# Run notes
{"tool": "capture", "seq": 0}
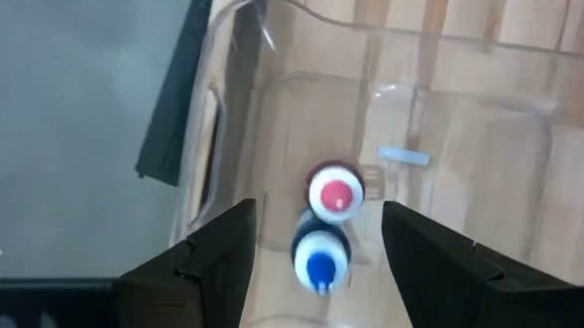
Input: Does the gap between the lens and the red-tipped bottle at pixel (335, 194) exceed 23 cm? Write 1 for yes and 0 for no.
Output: 0
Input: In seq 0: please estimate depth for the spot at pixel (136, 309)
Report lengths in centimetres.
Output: 3.8
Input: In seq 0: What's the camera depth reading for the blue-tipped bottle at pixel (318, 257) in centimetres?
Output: 15.7
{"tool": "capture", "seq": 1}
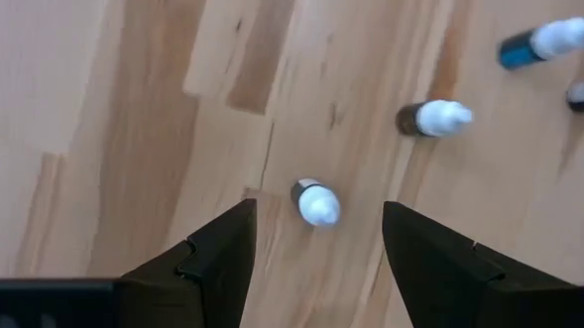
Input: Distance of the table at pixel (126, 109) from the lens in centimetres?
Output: 16.4
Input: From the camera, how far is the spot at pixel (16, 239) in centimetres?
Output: 16.1
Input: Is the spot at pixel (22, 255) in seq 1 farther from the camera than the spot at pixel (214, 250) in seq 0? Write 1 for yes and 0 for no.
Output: 1
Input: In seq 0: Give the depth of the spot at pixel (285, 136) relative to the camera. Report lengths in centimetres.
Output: 26.5
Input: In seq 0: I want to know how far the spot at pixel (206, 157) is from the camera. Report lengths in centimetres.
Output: 26.5
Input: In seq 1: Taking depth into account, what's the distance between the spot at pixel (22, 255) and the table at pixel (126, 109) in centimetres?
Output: 9.0
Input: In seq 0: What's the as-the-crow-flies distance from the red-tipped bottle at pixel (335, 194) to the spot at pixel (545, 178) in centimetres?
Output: 19.7
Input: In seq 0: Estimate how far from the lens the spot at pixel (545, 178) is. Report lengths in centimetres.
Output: 24.7
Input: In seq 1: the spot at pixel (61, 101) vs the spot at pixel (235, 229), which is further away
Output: spot at pixel (61, 101)
